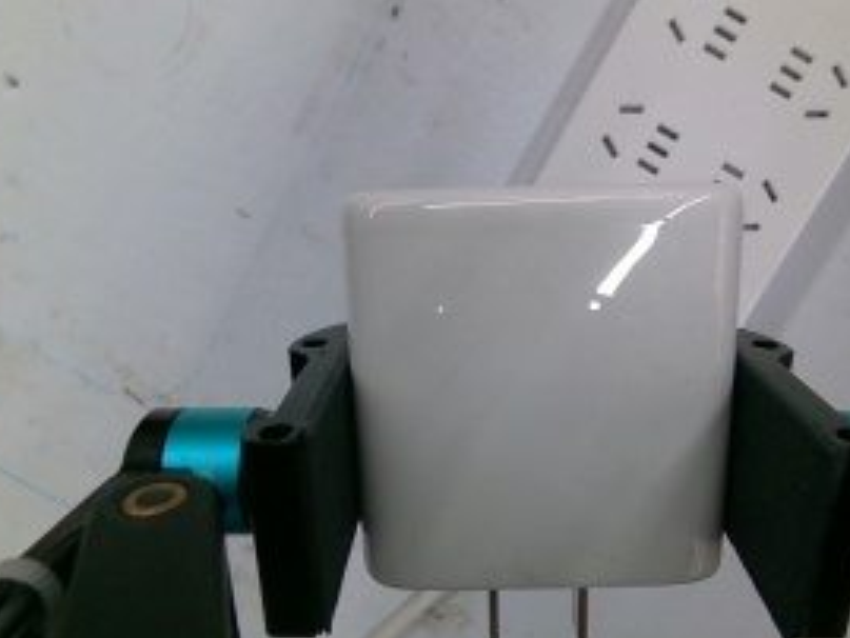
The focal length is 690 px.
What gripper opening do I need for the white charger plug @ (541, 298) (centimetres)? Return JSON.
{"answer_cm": 4.9}
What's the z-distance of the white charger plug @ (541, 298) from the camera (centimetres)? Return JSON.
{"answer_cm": 8.6}
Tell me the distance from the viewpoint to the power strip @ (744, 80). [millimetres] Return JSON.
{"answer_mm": 222}
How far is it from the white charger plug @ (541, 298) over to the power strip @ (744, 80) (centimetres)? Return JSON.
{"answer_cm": 18.0}
